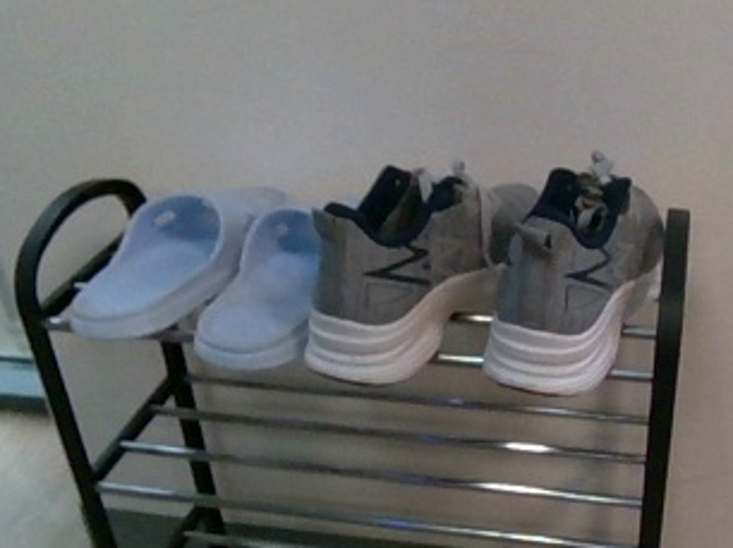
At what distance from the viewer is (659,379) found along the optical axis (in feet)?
2.00

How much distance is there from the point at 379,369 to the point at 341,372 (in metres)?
0.03

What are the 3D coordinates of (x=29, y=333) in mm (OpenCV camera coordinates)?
(-247, 47, 742)

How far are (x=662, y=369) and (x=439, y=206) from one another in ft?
0.59

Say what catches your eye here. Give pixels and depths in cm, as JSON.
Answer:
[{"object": "rack", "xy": [647, 520], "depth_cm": 66.7}]

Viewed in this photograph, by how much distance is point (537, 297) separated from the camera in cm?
60.1

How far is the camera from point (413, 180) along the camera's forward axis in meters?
0.63

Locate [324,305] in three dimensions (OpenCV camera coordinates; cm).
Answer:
(-2.7, 2.2, 65.3)

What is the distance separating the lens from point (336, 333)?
2.146ft

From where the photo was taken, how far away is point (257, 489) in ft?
3.46

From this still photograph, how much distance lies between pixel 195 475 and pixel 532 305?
22.38 inches

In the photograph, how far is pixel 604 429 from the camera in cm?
88.7

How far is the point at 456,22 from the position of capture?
2.386ft

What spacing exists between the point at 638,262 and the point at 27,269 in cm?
43.1

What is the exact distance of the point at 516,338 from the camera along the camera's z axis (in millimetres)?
619
